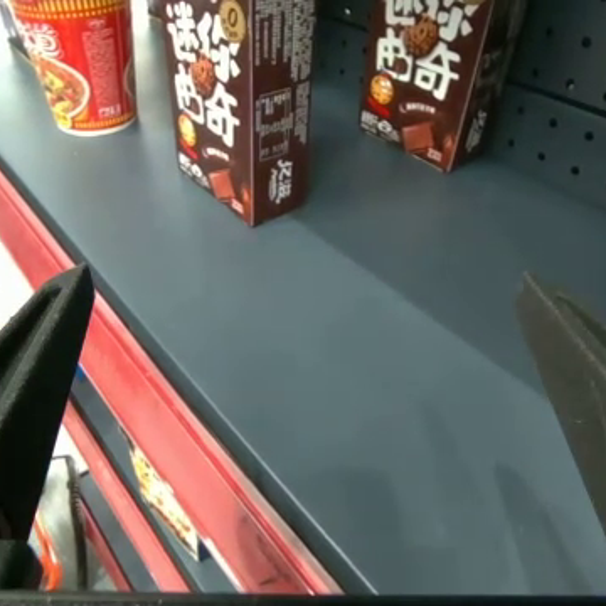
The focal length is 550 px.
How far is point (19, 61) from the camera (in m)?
0.479
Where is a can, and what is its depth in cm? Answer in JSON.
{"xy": [74, 31], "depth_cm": 35.8}
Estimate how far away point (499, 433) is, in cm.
22.0
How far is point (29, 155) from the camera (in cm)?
37.2
